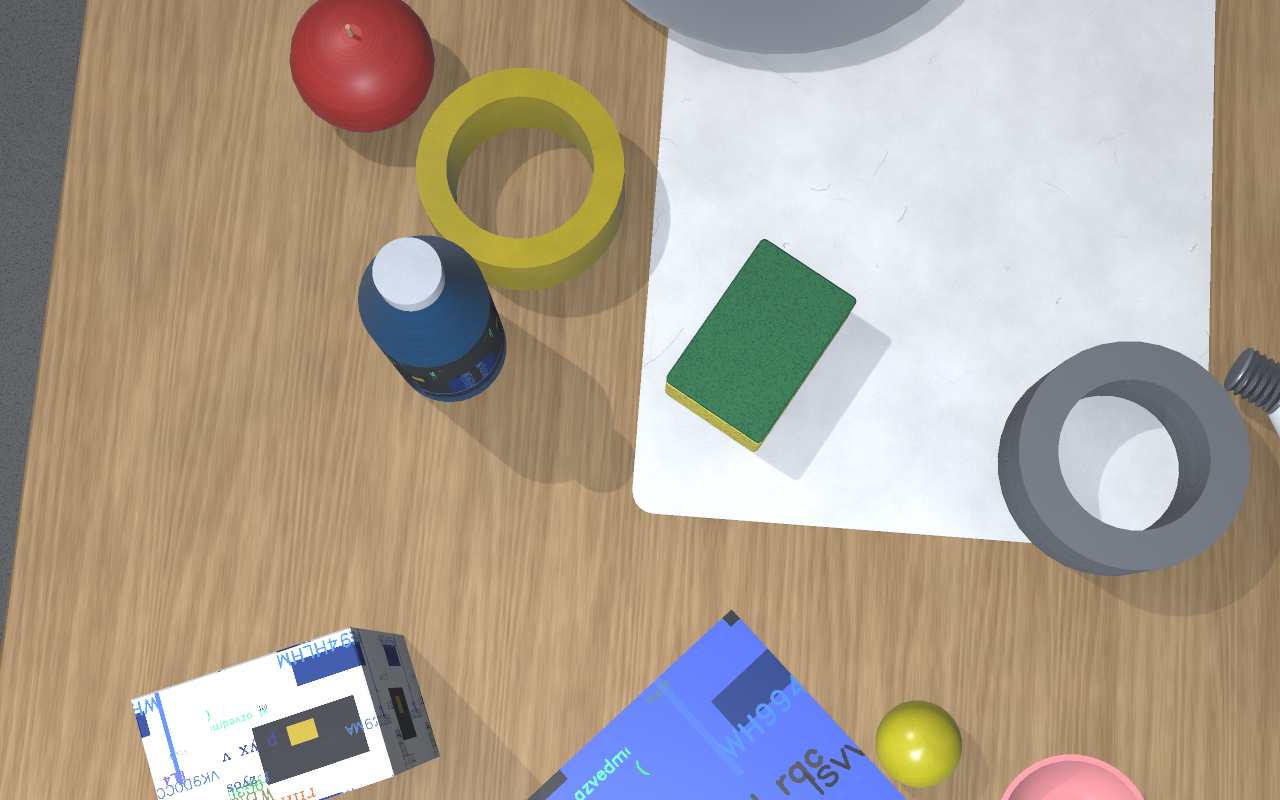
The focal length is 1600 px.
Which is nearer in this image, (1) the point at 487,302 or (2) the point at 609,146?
(1) the point at 487,302

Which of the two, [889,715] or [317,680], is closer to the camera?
[317,680]

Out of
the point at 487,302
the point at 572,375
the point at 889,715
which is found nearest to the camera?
the point at 487,302

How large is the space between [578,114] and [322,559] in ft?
0.88

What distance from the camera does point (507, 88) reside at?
0.83 m

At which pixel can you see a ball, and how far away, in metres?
(918,744), 0.780 metres

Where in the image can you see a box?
(290, 723)

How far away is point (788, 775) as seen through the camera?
0.81m

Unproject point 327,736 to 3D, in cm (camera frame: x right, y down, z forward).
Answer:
(-13.0, 14.0, 66.7)

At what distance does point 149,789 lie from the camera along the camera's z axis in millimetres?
817

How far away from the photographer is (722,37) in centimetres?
86.7

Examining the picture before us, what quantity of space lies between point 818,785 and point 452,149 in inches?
14.80

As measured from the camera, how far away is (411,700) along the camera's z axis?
2.569 ft

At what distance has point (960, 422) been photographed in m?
0.85

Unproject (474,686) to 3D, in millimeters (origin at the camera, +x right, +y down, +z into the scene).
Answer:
(-85, 148, 826)

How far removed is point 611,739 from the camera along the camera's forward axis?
0.81m

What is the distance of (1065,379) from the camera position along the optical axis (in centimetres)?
80.4

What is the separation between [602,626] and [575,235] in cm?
20.2

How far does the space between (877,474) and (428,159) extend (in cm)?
28.6
